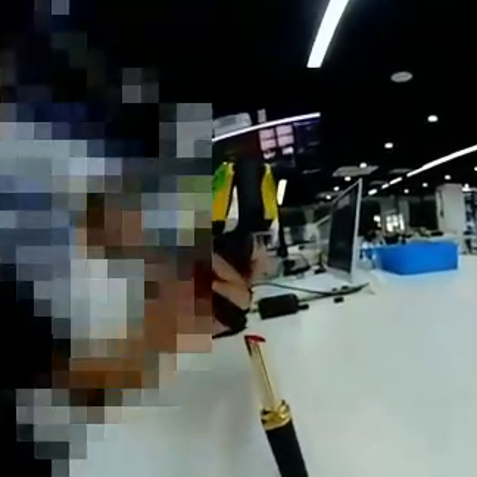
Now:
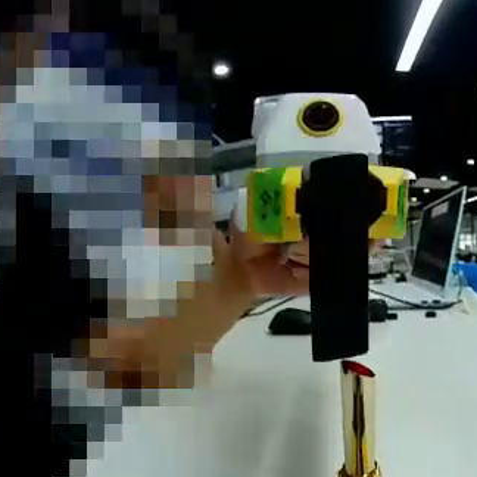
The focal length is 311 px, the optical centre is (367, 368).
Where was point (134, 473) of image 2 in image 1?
[106, 461]
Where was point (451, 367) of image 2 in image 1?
[347, 341]
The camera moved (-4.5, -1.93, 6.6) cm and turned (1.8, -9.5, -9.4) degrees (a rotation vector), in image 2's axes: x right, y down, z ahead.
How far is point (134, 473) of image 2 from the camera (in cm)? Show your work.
Match in image 1: (106, 461)
Lens distortion: too large to triangulate
Depth by eye ~ 16.0 cm
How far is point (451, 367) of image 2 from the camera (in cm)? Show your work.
Match in image 1: (347, 341)
Lens distortion: small
Without the rotation = (347, 341) rotated by (-1.8, 9.5, 9.4) degrees = (402, 352)
Parallax in x = 402 - 451 = -49 px
Pixels from centre = 402 - 367 = 35 px
Depth = (focal length * move right - pixels from centre * move ahead) / parallax = (311 * (-4.5) - 35 * 6.6) / (-49) = (-1399.5 - 231) / (-49) = -1630.5 / (-49) = 33.3 cm
